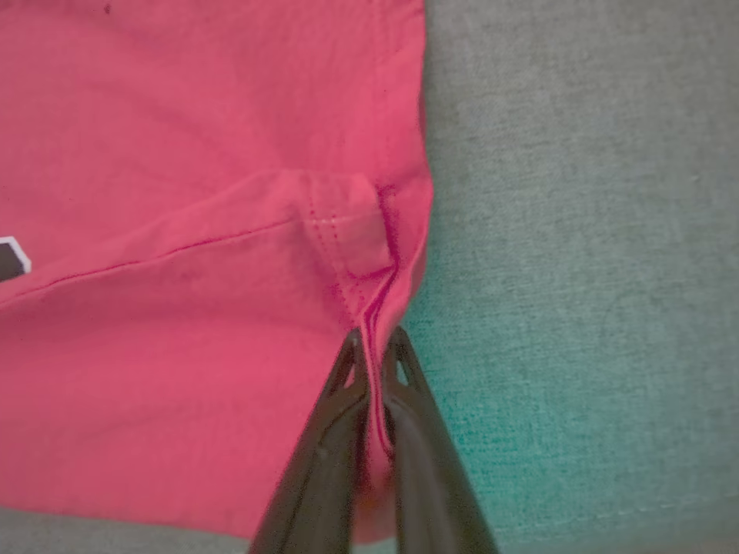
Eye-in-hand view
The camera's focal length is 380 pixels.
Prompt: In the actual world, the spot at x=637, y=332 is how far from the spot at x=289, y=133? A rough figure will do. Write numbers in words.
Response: one hundred nineteen millimetres

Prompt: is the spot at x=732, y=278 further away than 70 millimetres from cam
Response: yep

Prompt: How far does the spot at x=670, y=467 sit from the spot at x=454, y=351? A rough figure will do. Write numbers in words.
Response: sixty-eight millimetres

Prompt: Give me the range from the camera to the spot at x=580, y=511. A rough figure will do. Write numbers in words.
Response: one hundred one millimetres

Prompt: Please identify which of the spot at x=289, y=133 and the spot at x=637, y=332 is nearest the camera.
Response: the spot at x=637, y=332

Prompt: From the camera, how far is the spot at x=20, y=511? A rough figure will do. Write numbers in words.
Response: one hundred twenty-seven millimetres

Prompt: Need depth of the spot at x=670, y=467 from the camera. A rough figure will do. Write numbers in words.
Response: one hundred millimetres

